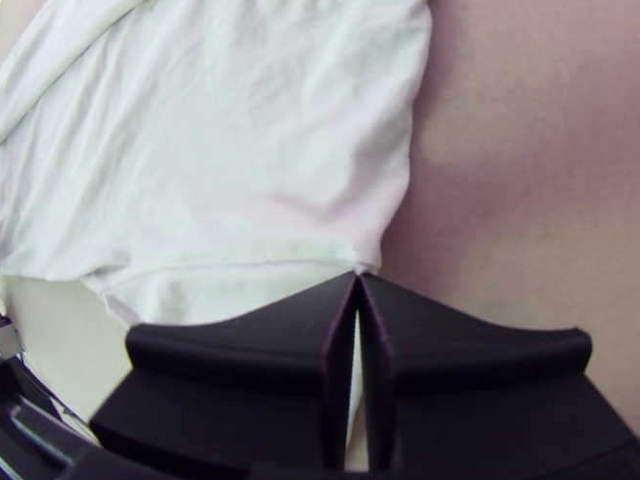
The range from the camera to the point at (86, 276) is 204 mm.
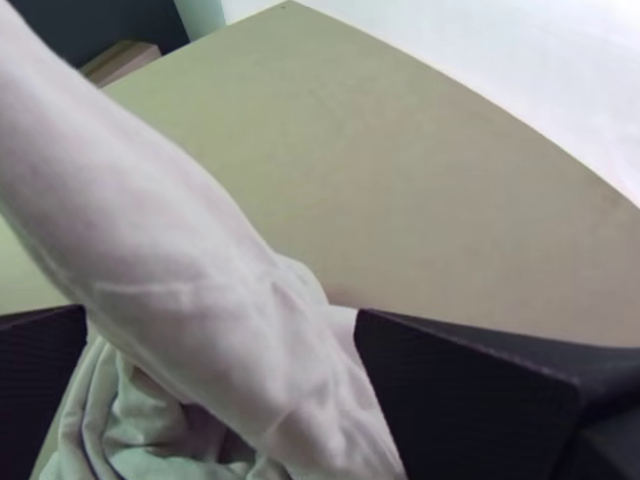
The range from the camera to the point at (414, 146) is 429 mm.
